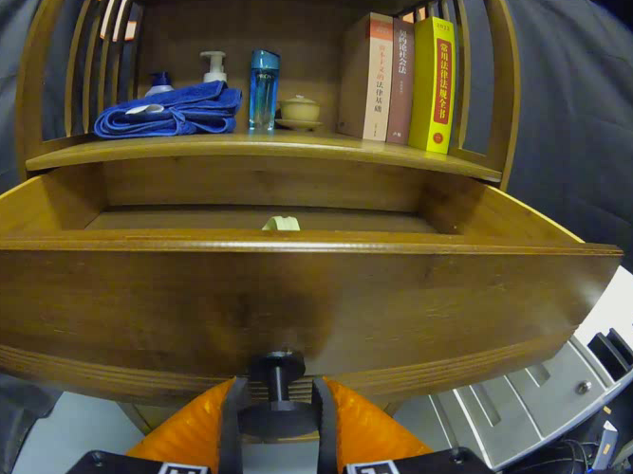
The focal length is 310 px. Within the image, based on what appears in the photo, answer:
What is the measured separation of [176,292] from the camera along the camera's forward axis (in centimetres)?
11.0

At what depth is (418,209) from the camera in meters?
0.48

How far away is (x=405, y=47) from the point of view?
16.08 inches

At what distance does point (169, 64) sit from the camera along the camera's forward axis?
0.49 metres

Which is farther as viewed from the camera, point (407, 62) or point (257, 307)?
point (407, 62)

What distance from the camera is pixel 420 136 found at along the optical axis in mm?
446

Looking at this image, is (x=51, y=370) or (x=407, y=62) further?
(x=407, y=62)

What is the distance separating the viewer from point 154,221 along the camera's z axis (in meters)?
0.36

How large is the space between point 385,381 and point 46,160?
0.38m

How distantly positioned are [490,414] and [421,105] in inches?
25.46

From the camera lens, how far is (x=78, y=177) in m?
0.31

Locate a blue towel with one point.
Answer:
[171, 113]

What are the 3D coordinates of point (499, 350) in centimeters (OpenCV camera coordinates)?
(13.2, 8.5, 17.7)

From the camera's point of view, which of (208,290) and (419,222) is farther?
(419,222)

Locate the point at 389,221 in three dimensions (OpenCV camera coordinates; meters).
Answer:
(0.105, -0.027, 0.439)

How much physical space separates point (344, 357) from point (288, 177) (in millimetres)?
325

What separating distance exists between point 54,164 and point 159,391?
284 millimetres

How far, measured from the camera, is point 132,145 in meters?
0.26

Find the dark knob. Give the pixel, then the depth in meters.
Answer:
[276,373], 0.126 meters
